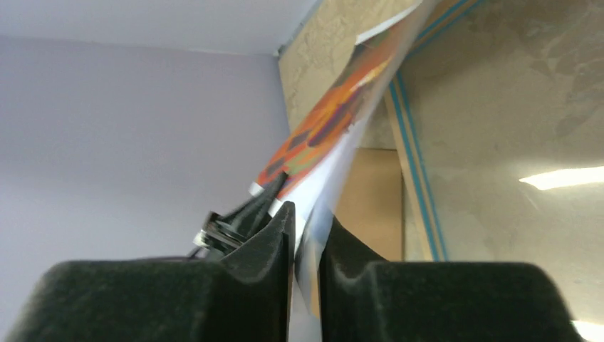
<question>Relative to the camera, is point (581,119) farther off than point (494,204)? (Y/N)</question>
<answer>N</answer>
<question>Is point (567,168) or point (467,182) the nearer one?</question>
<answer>point (567,168)</answer>
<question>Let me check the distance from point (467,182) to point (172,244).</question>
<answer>56.4 cm</answer>
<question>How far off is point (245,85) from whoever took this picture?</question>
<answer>75.7 cm</answer>
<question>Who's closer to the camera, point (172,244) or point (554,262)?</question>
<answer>point (554,262)</answer>
